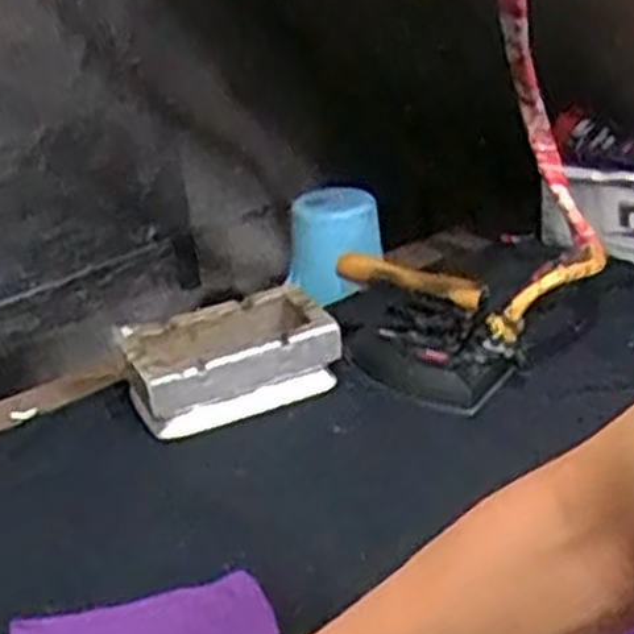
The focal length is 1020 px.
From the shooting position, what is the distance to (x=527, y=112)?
46.34 inches

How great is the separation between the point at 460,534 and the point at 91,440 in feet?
2.10

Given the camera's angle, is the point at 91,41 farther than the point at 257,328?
Yes

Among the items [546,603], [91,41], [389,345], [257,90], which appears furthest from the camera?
[257,90]

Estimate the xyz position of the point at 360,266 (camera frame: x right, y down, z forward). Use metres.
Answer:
(0.046, -0.053, 1.086)

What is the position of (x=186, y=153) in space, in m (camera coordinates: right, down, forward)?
(-0.209, -0.261, 1.637)

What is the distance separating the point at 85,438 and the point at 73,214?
0.56 metres

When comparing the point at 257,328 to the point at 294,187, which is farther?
the point at 294,187

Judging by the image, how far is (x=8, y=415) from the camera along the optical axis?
3.684 ft

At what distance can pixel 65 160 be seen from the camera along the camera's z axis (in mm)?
1491

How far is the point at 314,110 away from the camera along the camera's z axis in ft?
5.83

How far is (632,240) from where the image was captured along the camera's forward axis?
4.145ft

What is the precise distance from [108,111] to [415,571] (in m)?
1.18

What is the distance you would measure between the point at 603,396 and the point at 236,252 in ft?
2.56

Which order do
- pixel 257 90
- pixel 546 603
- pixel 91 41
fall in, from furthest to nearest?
1. pixel 257 90
2. pixel 91 41
3. pixel 546 603

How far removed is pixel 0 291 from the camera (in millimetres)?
1463

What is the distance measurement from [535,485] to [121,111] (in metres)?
1.20

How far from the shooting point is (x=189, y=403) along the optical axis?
1030 mm

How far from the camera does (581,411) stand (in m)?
1.11

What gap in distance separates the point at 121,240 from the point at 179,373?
61.6cm

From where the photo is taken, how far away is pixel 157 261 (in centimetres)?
162.8

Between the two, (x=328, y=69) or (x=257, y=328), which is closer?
(x=257, y=328)

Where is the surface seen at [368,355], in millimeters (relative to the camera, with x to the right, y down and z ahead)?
(56, 42, 1115)
